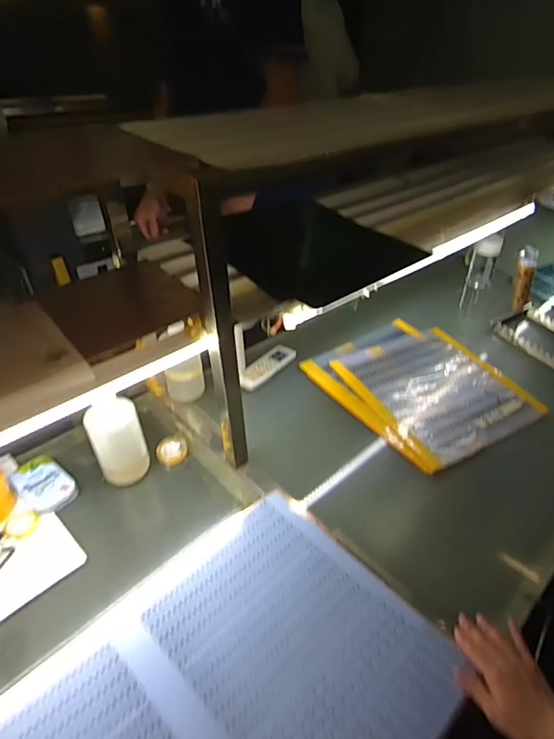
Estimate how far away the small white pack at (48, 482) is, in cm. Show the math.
Edges: (27, 462), (59, 509)
Actual size ≈ 9.5 cm
Apparent size = √((59 − 27)² + (509 − 462)²) = 57 px
Focal length ≈ 470 px
Depth = focal length × actual size ÷ apparent size = 470 × 9.5 ÷ 57 = 78.3 cm
